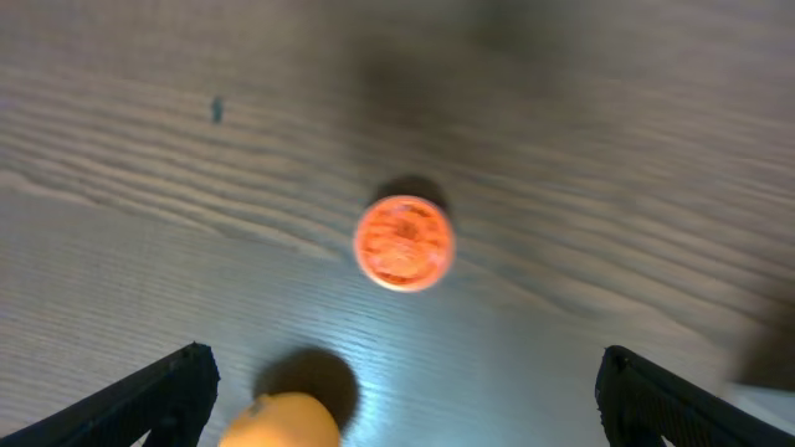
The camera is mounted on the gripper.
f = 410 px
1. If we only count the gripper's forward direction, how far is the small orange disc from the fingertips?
12.1 centimetres.
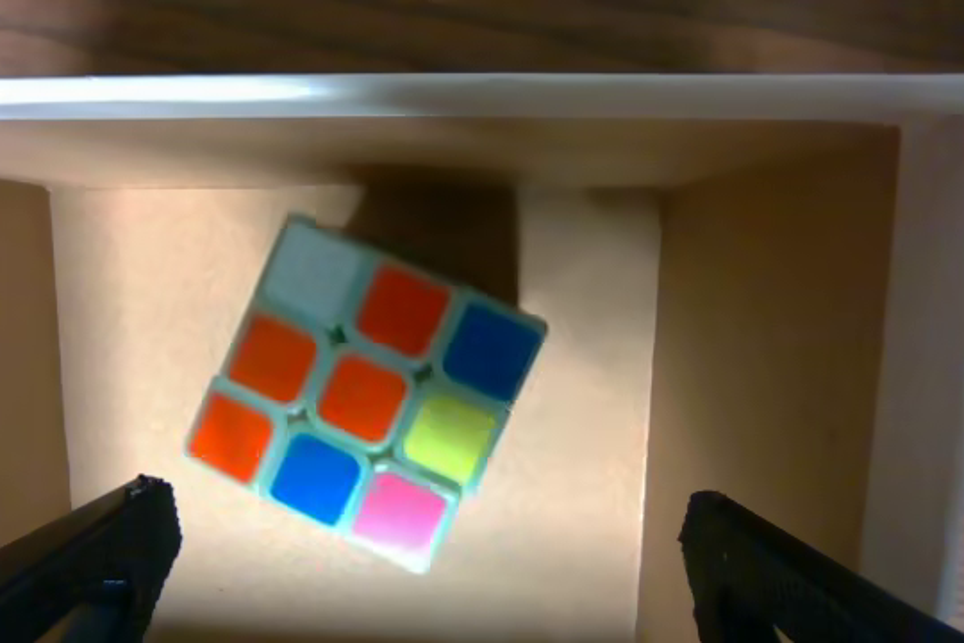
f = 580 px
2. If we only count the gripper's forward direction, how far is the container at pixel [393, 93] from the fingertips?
0.6 centimetres.
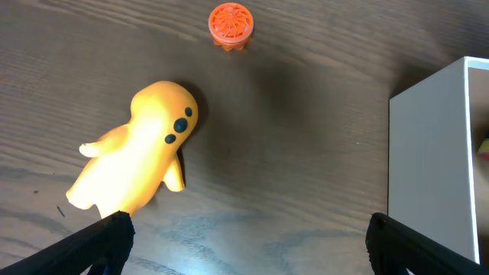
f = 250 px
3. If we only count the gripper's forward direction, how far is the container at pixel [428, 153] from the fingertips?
12.2 centimetres.
